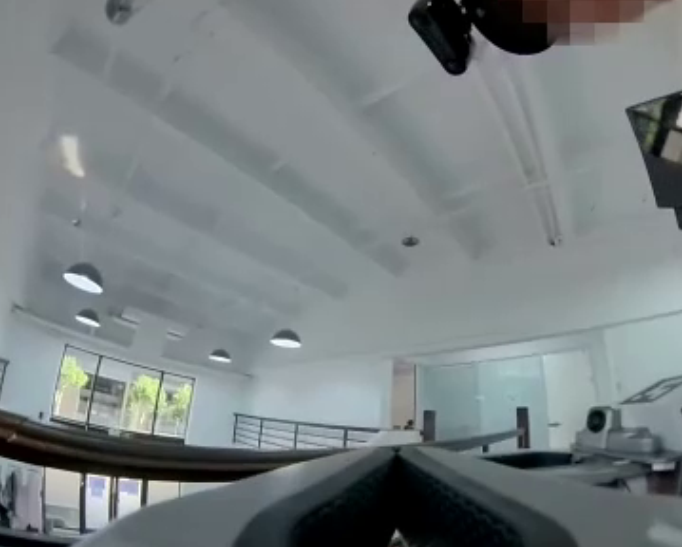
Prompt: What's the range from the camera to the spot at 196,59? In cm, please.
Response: approximately 236 centimetres

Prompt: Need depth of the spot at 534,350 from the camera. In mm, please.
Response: approximately 4487 millimetres

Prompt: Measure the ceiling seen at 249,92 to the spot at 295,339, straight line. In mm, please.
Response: approximately 3706 millimetres

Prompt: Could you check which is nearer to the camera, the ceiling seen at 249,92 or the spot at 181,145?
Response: the ceiling seen at 249,92

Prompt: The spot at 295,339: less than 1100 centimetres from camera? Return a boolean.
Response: true

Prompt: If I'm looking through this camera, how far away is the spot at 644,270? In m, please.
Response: approximately 2.58 metres

